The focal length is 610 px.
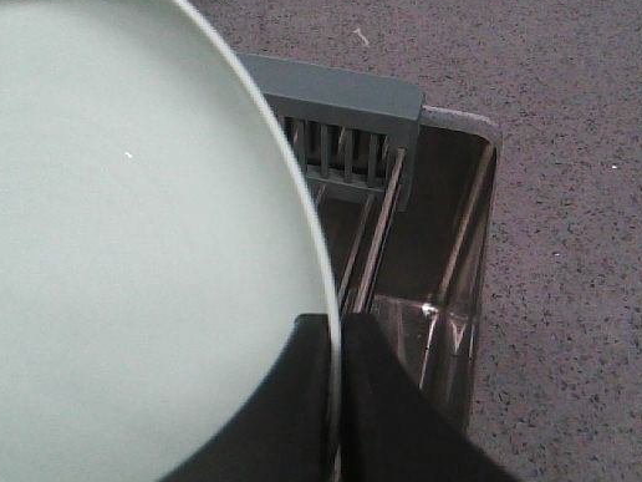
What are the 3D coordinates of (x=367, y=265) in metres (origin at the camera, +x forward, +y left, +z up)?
(0.338, -0.026, -0.014)

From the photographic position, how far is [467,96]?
38.9cm

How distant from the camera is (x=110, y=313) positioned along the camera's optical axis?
0.160 m

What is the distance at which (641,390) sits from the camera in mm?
252

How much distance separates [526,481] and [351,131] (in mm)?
238

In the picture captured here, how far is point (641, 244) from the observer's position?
0.989 ft

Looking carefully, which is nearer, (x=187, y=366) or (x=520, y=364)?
(x=187, y=366)

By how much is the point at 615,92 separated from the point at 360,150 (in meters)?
0.167

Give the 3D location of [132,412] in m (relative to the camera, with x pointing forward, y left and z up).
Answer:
(0.158, 0.047, -0.043)

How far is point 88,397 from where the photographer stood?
0.529ft

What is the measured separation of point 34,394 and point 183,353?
0.142 feet

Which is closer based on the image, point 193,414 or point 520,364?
point 193,414

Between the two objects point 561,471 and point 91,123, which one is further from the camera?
point 561,471

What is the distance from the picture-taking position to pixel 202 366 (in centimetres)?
15.4

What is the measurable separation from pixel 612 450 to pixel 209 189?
0.617 feet

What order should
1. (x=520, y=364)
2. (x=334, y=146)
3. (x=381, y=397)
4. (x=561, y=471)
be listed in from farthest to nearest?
(x=334, y=146) → (x=520, y=364) → (x=561, y=471) → (x=381, y=397)

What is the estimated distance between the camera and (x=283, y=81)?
0.403 meters

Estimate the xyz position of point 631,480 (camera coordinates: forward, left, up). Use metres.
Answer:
(0.230, -0.115, -0.088)

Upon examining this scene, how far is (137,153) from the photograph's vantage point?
6.11 inches

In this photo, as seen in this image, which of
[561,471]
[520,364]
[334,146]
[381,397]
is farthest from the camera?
[334,146]

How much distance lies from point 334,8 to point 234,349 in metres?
0.377

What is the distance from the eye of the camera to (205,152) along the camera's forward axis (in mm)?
149

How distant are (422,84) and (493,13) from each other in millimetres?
108
